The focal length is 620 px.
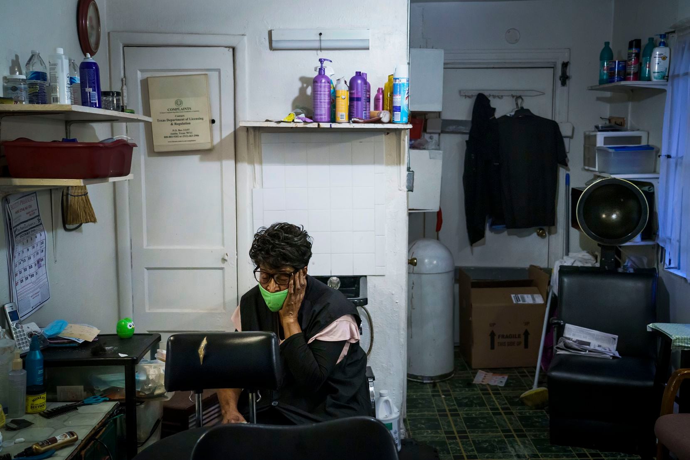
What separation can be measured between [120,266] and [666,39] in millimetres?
3265

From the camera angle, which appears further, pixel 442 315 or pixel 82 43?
pixel 442 315

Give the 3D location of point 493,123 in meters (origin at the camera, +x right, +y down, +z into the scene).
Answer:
(1.08, -0.78, 4.54)

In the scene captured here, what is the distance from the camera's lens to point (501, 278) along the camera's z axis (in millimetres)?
4766

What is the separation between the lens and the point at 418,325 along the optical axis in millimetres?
4141

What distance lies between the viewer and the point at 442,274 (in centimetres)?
414

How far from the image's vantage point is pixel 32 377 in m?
2.08

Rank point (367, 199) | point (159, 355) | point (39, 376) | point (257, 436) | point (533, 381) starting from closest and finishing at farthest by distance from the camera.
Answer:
point (257, 436)
point (39, 376)
point (159, 355)
point (367, 199)
point (533, 381)

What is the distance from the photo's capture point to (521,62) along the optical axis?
15.1ft

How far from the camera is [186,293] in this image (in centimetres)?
324

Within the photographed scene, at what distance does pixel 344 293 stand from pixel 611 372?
1.39 meters

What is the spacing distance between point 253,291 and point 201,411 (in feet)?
1.56

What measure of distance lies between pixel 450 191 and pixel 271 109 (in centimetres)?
203

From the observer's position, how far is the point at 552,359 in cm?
336

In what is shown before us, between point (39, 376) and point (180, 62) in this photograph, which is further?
point (180, 62)

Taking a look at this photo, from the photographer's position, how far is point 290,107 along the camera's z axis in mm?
3162

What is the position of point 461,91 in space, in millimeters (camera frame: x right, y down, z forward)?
(869, -1036, 4652)

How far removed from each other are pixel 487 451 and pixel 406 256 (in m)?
1.08

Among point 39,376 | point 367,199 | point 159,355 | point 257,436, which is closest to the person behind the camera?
point 257,436

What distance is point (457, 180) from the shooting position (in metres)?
4.77

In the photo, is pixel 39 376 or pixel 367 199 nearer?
pixel 39 376

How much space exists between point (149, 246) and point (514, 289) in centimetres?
258

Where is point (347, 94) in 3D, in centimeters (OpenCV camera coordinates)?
(1, -65, 297)
